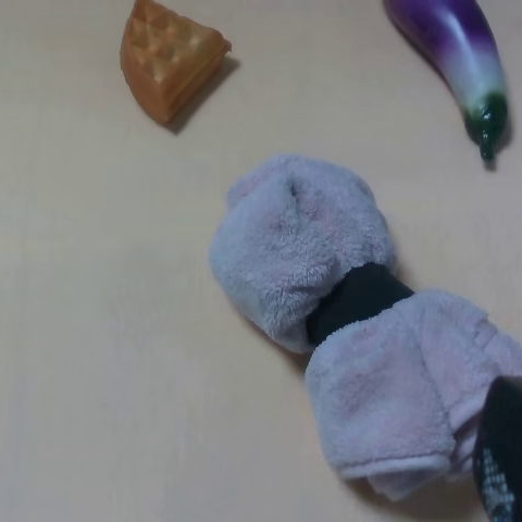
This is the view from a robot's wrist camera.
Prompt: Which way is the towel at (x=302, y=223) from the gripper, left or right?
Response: right

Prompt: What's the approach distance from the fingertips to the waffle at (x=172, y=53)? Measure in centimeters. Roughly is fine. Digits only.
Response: 39

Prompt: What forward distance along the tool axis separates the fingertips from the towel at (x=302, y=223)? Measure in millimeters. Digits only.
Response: 197

